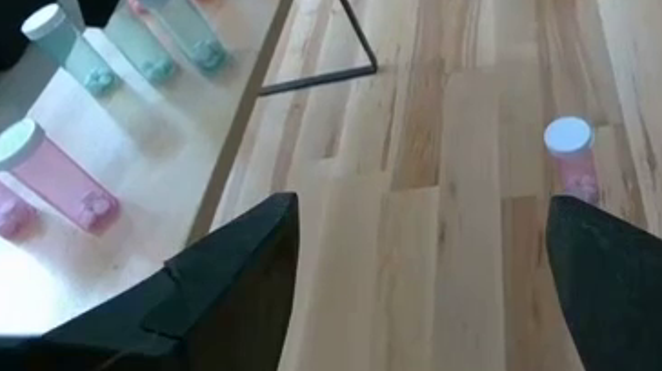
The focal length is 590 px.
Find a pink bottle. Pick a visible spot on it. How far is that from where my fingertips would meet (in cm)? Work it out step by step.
Where the fingertips would meet: at (435, 223), depth: about 11.0 cm
Pink bottle: at (26, 155), depth: about 27.7 cm
Forward = object depth - fingertip depth = 27.7 - 11.0 = 16.7 cm
Right of the fingertips: about -17.8 cm
Down from the fingertips: about -0.3 cm
Total distance = sqrt(forward^2 + right^2 + down^2) = sqrt(16.7^2 + (-17.8)^2 + (-0.3)^2) = 24.4 cm
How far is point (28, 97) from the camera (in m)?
2.70
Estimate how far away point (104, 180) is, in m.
0.34
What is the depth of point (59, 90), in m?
0.43
